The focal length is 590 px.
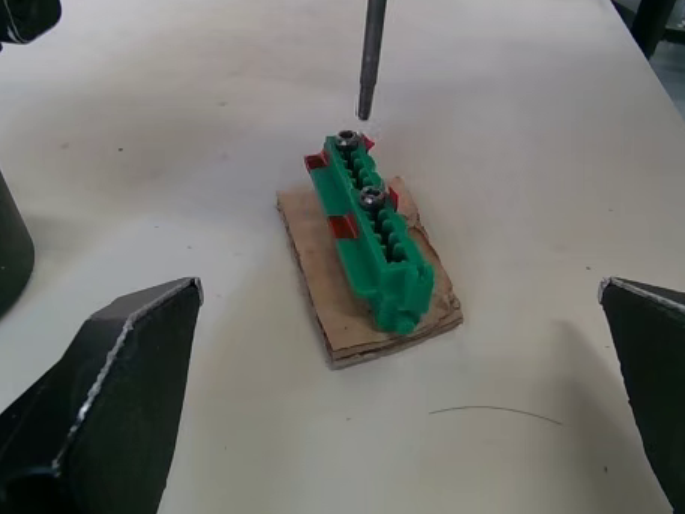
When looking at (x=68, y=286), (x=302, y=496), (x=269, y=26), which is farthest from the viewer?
(x=269, y=26)

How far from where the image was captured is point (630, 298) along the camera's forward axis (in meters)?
0.091

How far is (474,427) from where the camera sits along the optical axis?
0.319 feet

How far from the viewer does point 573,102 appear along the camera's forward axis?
0.174 meters

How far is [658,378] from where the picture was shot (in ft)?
0.270

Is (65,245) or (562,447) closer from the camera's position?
(562,447)

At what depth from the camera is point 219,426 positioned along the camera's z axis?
0.097 m

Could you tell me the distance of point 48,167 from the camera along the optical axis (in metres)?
0.149

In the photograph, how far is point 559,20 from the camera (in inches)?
8.63

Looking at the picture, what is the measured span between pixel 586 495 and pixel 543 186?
7.8 centimetres

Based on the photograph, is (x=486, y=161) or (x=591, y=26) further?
(x=591, y=26)

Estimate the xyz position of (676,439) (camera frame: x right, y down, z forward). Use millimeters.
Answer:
(45, 24, 77)

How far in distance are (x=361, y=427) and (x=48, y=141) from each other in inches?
4.56

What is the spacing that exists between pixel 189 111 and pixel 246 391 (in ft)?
0.316

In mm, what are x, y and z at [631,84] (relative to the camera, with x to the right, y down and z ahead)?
(91, -54, 184)

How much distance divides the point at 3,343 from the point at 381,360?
69 millimetres

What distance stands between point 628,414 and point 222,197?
0.096 meters

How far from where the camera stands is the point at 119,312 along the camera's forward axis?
0.083 meters

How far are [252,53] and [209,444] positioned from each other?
14.0 cm

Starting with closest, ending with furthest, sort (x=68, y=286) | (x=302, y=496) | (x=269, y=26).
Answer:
(x=302, y=496)
(x=68, y=286)
(x=269, y=26)

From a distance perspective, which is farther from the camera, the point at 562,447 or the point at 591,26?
the point at 591,26

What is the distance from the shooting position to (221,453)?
9.3 cm

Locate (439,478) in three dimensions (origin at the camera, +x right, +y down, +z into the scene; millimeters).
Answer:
(15, 34, 91)
